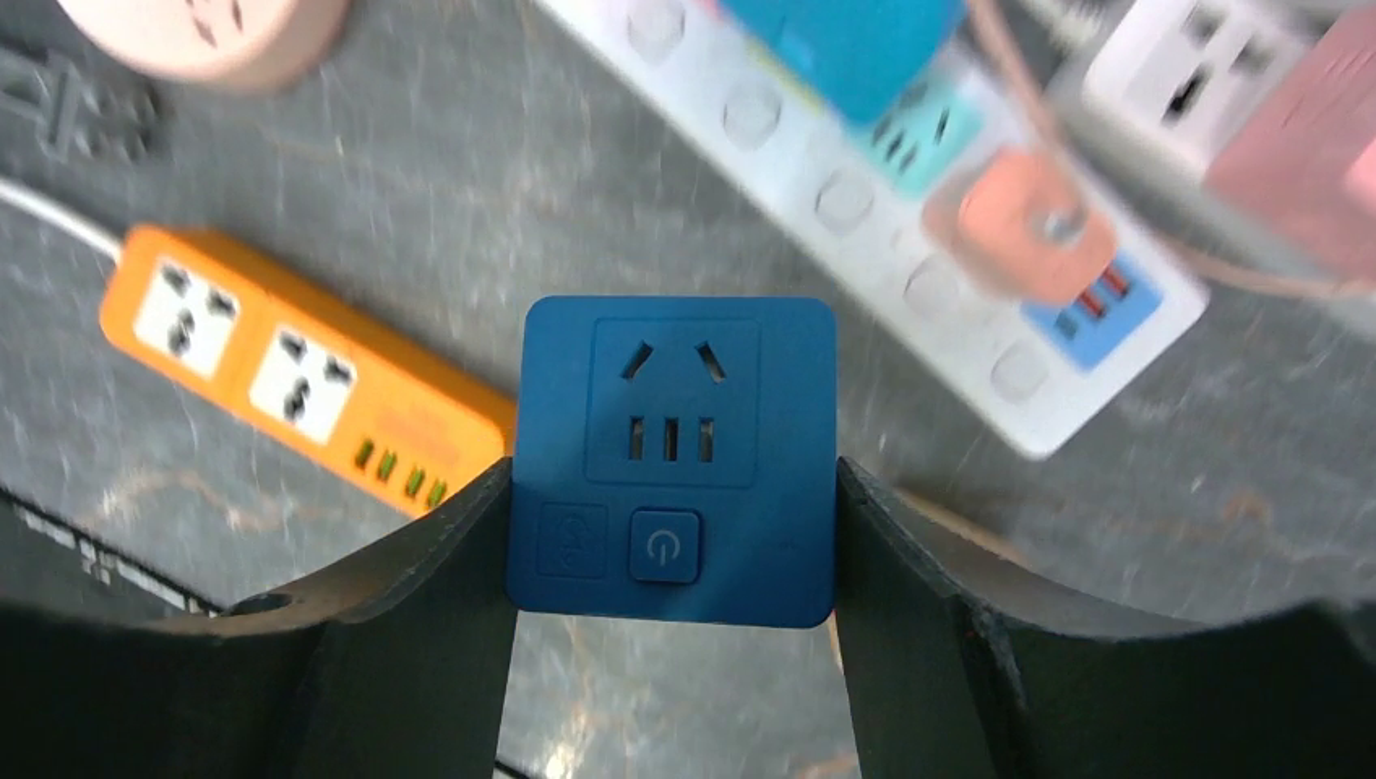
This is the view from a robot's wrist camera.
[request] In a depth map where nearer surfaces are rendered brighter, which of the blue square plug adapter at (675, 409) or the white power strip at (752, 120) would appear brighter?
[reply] the blue square plug adapter
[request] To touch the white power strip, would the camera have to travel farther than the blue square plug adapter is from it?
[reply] yes
